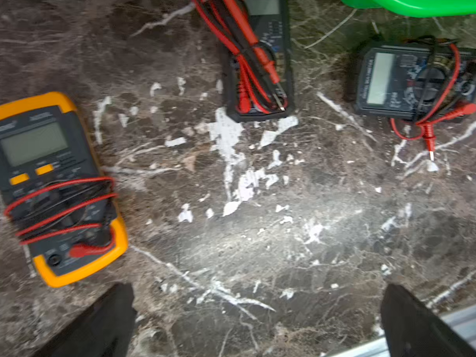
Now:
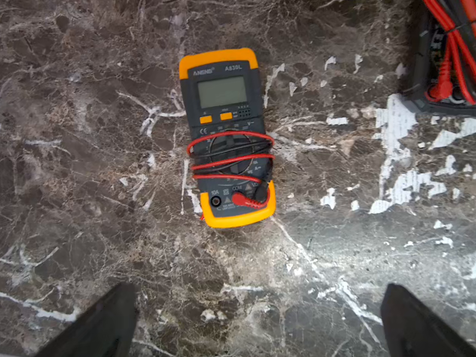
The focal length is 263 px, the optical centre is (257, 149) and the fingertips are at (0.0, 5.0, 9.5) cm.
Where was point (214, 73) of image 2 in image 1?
[17, 126]
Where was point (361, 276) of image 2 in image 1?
[230, 271]
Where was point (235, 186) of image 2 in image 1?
[74, 238]
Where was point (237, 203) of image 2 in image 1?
[77, 256]
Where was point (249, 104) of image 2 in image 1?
[71, 150]
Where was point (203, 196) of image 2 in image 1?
[37, 260]
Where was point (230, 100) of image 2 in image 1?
[46, 151]
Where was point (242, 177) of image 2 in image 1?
[79, 227]
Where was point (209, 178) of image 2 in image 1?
[40, 239]
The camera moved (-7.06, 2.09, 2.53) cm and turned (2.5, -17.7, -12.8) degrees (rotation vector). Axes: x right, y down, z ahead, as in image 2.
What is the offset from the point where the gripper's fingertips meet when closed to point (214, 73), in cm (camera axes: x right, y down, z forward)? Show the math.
In image 1: (17, 126)
Lens distortion: small
With the camera's turn undone = (17, 126) rotated by (-2.5, 17.7, 12.8) degrees = (144, 106)
Shift in x = 144 - 214 = -70 px
Pixels from centre = 144 - 257 = -113 px
Depth = (focal length * move right - pixels from centre * move ahead) / shift = (263 * (-7.06) - (-113) * 2.53) / (-70) = (-1856.78 - (-285.89)) / (-70) = -1570.89 / (-70) = 22.4 cm
Right of the camera: about -3.6 cm
Down from the camera: about -6.1 cm
Offset = (right, down, depth) - fingertips = (-3.6, -6.1, 22.4) - (0.0, 5.0, 9.5) = (-3.6, -11.1, 12.9) cm
Would the fingertips close on that exact spot? no
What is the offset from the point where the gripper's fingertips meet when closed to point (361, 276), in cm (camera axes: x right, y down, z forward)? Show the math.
In image 1: (230, 271)
Lens distortion: small
With the camera's turn undone = (230, 271) rotated by (-2.5, 17.7, 12.8) degrees = (283, 285)
Shift in x = 283 - 361 = -78 px
Pixels from centre = 283 - 257 = 26 px
Depth = (focal length * move right - pixels from centre * move ahead) / shift = (263 * (-7.06) - 26 * 2.53) / (-78) = (-1856.78 - 65.78) / (-78) = -1922.56 / (-78) = 24.6 cm
Right of the camera: about 9.9 cm
Down from the camera: about 11.2 cm
Offset = (right, down, depth) - fingertips = (9.9, 11.2, 24.6) - (0.0, 5.0, 9.5) = (9.9, 6.2, 15.1) cm
Would the fingertips close on that exact spot? no
